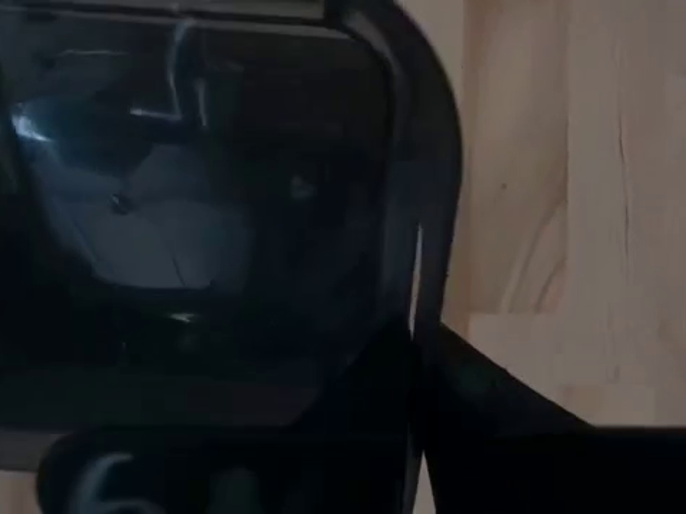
Q: Looking at this photo, what's the depth of the spot at (652, 54)?
A: 0.338 m B: 0.207 m
A: B
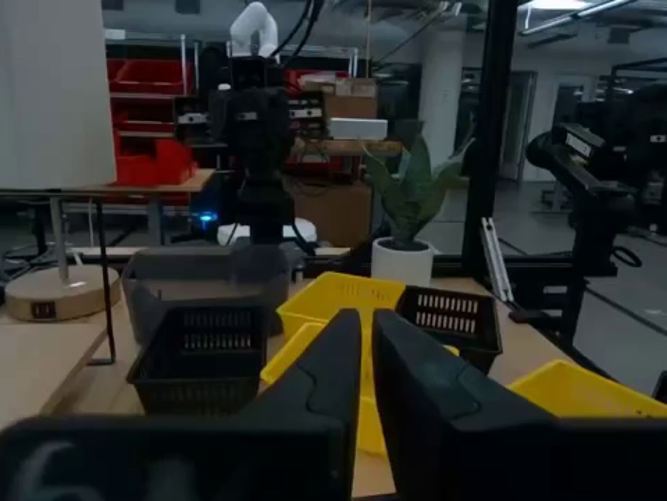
Q: Looking at this photo, what's the depth of the spot at (345, 208)?
A: 1.083 m B: 1.615 m C: 2.408 m
A: C
